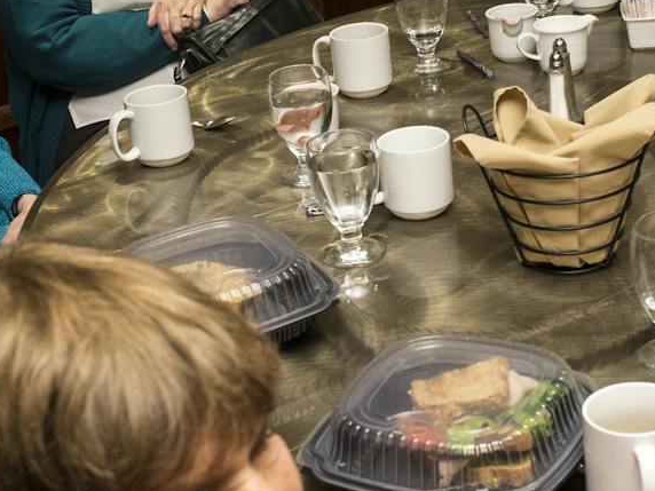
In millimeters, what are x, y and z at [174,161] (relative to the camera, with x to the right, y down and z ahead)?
(-243, -133, 2433)

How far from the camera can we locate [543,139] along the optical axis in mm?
1928

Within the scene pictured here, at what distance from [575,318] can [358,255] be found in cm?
34

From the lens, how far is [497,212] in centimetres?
212

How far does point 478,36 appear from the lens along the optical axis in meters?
2.88

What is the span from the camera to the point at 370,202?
78.1 inches

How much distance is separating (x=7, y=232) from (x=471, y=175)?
83 cm

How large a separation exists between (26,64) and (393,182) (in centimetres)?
154

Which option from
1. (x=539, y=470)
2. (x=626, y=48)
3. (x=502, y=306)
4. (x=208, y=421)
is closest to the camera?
(x=208, y=421)

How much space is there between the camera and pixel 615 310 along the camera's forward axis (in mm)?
1809

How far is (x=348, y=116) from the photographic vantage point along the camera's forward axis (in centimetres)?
254

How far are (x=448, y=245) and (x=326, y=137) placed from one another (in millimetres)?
239

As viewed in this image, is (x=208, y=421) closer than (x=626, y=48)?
Yes

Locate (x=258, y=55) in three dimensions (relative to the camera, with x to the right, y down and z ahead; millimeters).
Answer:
(-132, -363, 2919)

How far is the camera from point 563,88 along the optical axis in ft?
7.41

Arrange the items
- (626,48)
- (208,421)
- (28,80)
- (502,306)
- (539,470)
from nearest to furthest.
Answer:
(208,421) < (539,470) < (502,306) < (626,48) < (28,80)

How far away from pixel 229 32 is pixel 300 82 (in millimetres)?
956

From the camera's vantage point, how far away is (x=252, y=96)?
8.91 feet

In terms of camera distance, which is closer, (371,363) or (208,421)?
(208,421)

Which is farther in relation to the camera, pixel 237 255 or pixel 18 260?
pixel 237 255

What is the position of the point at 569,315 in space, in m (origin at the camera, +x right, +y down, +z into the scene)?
(0.28, 0.08, 1.81)

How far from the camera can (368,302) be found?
190 cm

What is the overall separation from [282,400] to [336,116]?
28.5 inches
